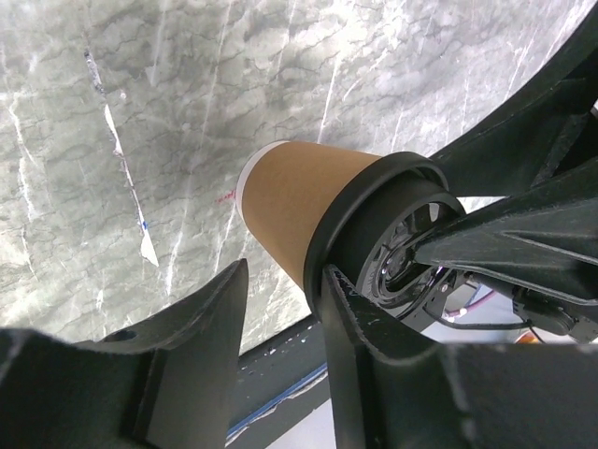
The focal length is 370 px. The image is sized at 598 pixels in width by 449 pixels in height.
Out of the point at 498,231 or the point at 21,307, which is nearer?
the point at 498,231

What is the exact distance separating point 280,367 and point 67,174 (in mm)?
224

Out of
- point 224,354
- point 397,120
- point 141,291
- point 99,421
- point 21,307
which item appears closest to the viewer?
point 99,421

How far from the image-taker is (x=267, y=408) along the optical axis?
31.7cm

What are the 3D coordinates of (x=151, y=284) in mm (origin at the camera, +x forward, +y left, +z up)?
(205, 82, -33)

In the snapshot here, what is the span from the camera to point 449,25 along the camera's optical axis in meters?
0.268

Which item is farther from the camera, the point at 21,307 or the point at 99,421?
the point at 21,307

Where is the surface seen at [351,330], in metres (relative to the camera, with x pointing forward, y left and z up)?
(0.080, -0.012, -0.023)

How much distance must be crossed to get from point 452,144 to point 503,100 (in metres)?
0.235

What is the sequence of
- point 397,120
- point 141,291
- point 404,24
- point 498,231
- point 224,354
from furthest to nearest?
point 397,120 > point 404,24 > point 141,291 > point 498,231 > point 224,354

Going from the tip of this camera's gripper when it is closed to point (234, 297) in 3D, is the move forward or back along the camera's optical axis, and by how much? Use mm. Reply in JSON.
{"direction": "back", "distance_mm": 30}

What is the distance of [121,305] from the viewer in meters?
0.199

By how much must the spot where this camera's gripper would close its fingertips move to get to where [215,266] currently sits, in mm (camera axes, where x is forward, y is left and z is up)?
(79, 45, -7)

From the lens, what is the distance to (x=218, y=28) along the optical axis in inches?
6.76

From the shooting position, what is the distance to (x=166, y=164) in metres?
0.183

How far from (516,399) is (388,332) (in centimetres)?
4.9

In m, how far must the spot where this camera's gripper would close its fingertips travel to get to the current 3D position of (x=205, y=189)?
0.079

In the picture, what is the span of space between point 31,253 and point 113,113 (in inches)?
2.86

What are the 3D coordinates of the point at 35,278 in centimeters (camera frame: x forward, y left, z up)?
(16.7, 12.1, -2.4)

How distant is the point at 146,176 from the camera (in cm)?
18.0

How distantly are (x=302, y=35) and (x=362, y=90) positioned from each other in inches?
2.36

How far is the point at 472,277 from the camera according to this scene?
0.449 metres

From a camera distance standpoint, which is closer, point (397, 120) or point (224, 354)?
point (224, 354)

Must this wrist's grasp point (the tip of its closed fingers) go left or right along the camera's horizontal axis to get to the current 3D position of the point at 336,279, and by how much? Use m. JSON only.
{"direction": "right", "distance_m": 0.019}

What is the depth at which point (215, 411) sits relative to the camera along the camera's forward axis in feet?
0.314

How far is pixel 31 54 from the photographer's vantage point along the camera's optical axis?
0.445 feet

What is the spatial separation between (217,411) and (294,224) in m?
0.079
